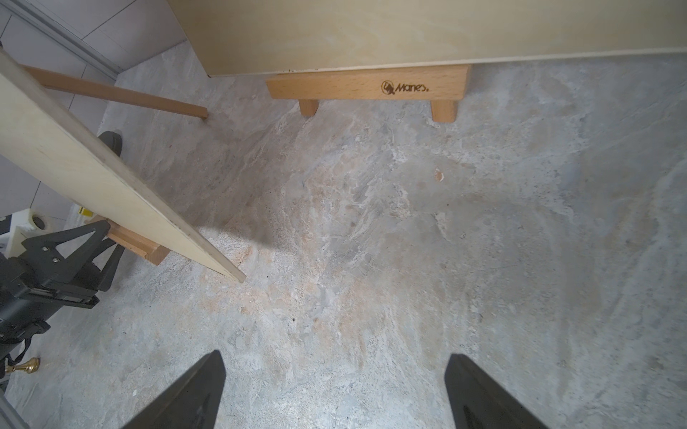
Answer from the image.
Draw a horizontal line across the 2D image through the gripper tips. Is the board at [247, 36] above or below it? In the 2D image, the board at [247, 36] is above the gripper tips.
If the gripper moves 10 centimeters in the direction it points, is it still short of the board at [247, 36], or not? Yes
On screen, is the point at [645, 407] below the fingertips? Yes.
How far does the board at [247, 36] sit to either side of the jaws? I'd say 9.4 centimeters to the left.
